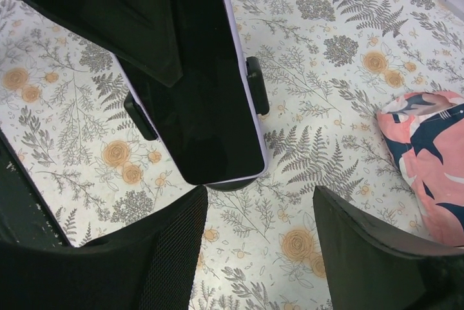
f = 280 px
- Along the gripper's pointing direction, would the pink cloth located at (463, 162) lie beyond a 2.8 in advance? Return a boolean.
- true
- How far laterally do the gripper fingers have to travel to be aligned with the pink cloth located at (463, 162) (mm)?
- Estimate: 260 mm to the right.
